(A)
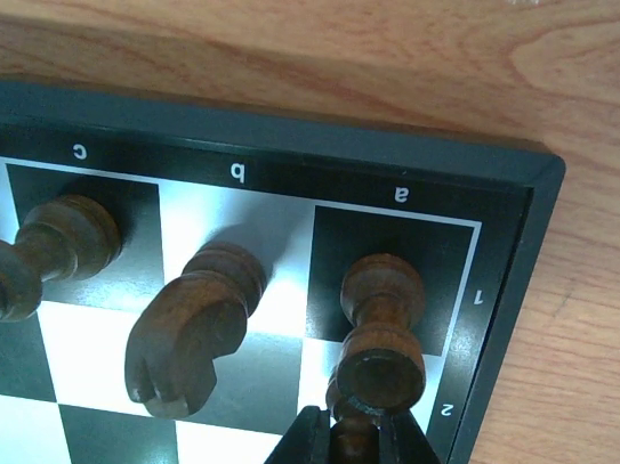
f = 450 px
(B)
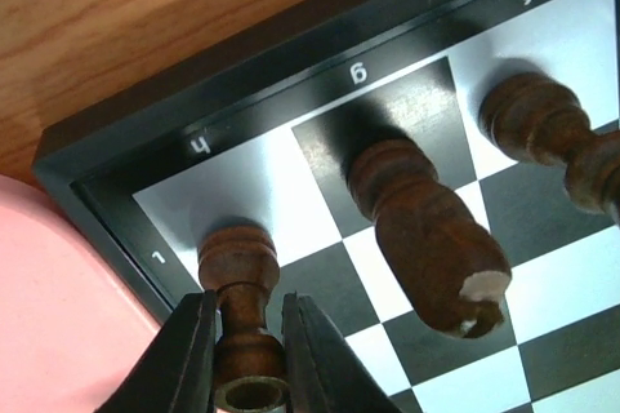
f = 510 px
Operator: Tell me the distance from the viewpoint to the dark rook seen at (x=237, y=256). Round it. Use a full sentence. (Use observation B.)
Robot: Measured from the camera, the dark rook seen at (x=237, y=256) is 10 centimeters away.
